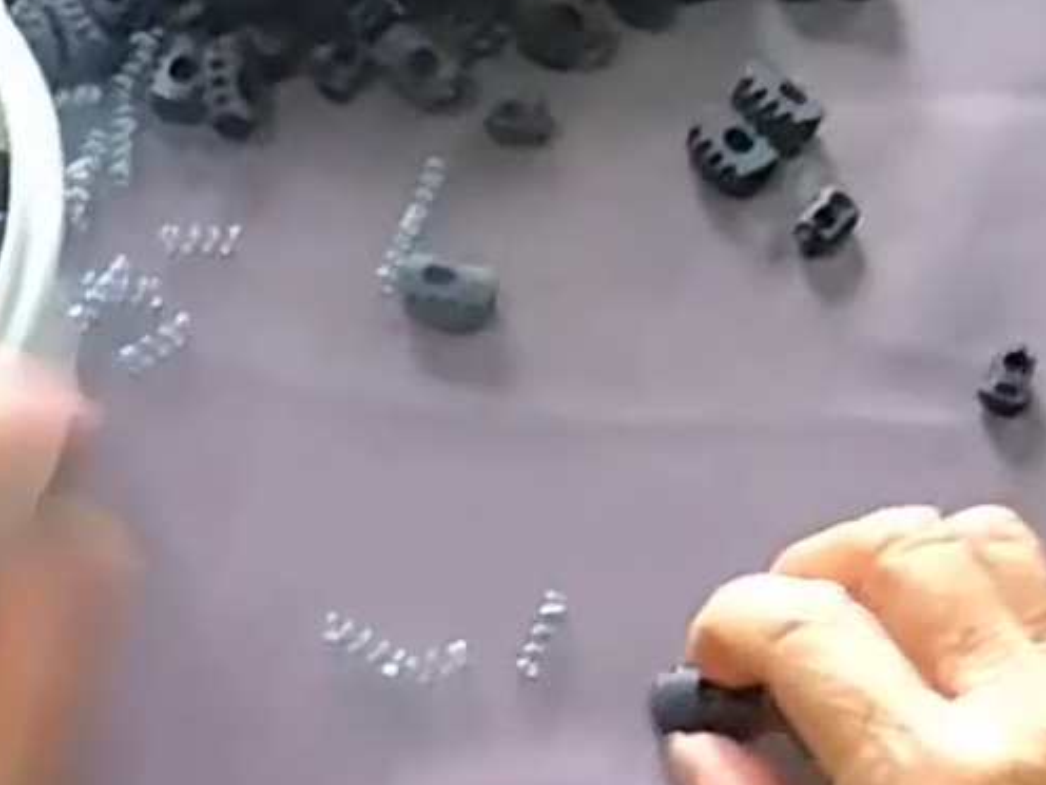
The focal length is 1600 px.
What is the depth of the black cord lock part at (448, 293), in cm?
36.1
